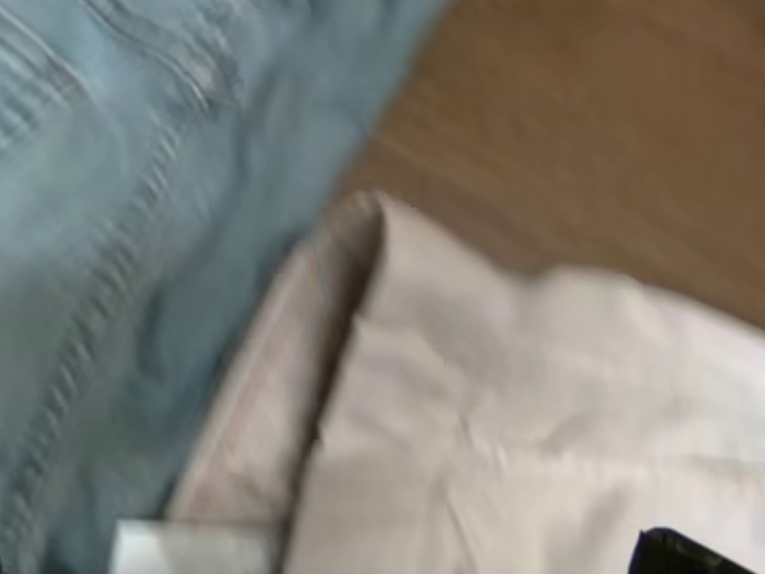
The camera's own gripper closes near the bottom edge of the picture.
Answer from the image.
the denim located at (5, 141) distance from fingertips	157 mm
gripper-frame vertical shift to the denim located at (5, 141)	33 mm up
